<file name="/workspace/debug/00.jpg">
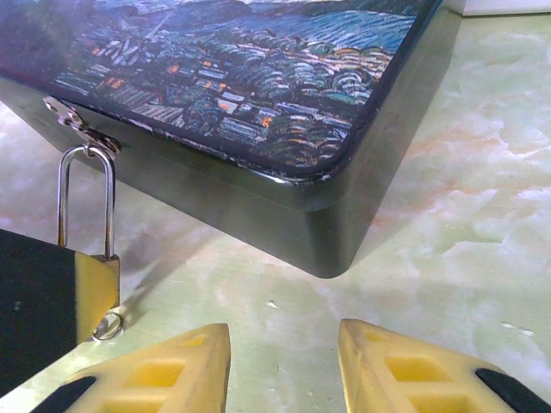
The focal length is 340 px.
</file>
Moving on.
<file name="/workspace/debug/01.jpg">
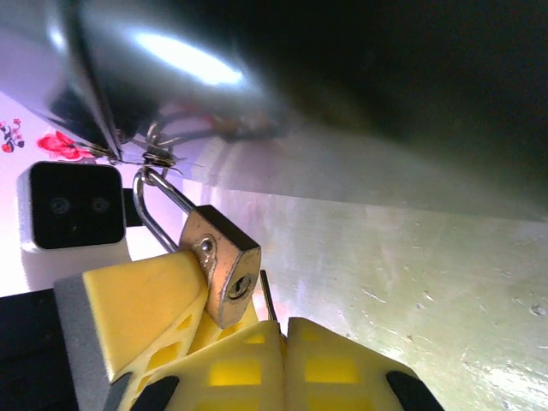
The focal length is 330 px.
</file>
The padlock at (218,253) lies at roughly 0.10m from the camera.
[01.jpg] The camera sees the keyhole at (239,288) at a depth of 0.10m.
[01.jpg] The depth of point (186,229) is 0.10m.
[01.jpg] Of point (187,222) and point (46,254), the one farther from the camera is point (46,254).
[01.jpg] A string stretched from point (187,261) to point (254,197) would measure 0.20m.
